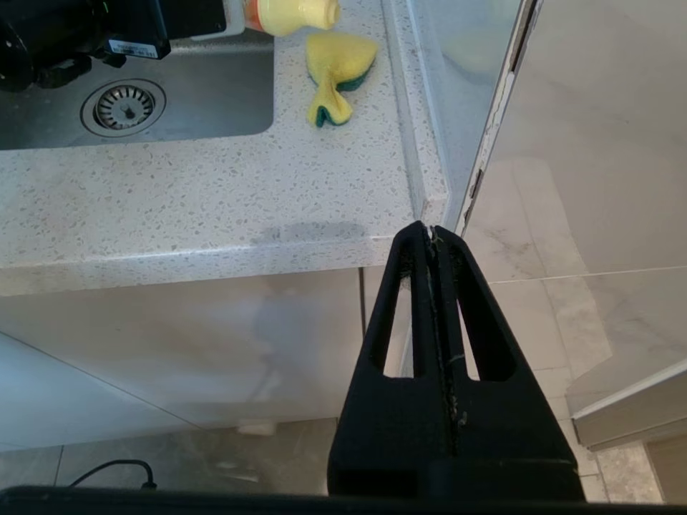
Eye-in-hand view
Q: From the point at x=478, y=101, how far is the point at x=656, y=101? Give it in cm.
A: 8.2 centimetres
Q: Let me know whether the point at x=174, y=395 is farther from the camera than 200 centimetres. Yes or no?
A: No
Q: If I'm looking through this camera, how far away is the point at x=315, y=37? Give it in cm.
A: 37.4 centimetres
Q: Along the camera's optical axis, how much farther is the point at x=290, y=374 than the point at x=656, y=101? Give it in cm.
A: 49.3 centimetres
